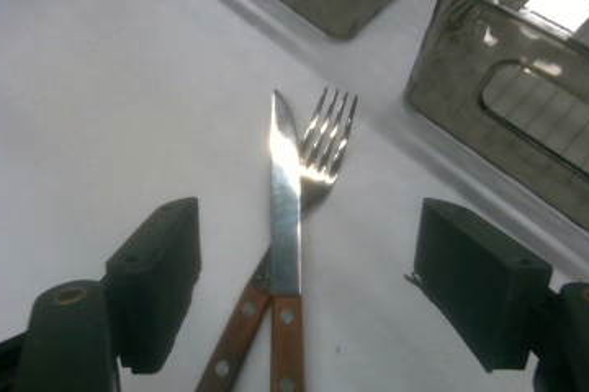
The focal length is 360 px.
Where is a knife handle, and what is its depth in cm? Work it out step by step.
Pixel: (287, 306)
Edges: (272, 343), (303, 343)
Span in the image = 303 - 272 = 31 px
Real span ≈ 1.3 cm
Depth = focal length * real span / span in the image = 360 * 1.3 / 31 = 15.1 cm
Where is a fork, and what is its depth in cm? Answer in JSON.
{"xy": [323, 142], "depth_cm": 19.2}
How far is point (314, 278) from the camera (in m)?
0.171
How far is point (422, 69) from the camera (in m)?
0.165
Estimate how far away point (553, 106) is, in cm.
18.5
